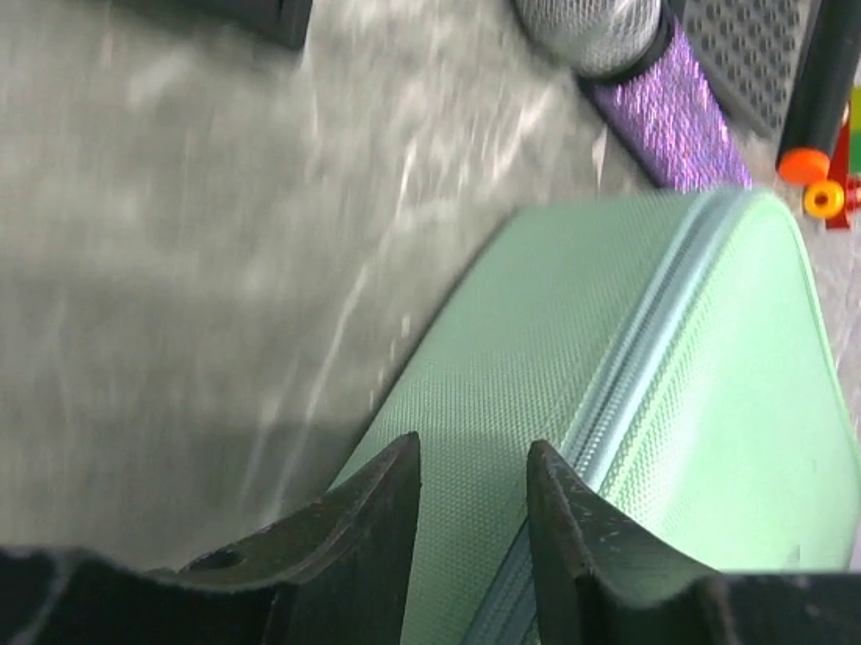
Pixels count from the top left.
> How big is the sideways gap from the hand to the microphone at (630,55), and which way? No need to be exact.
From here, 2 inches to the right.
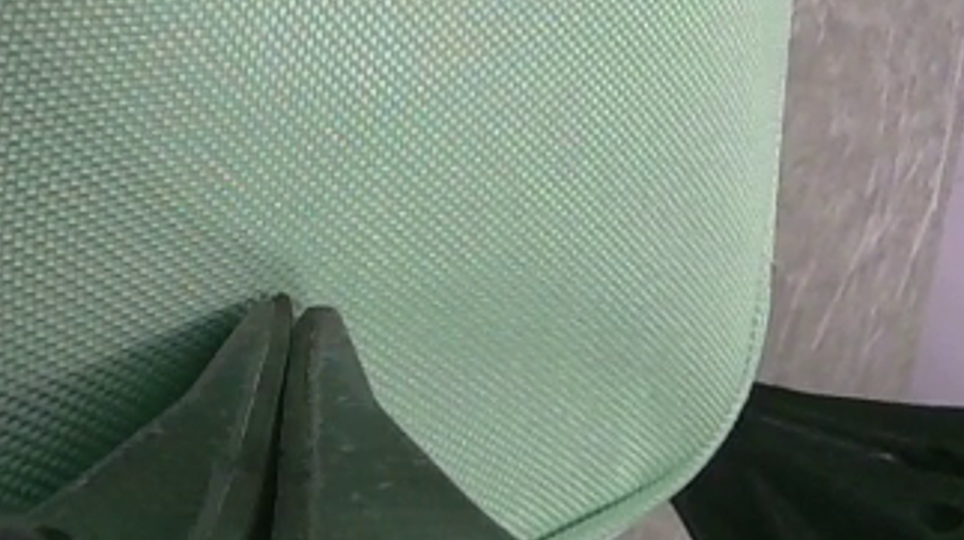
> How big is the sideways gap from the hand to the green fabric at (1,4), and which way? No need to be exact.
From here, 1 inch to the left.
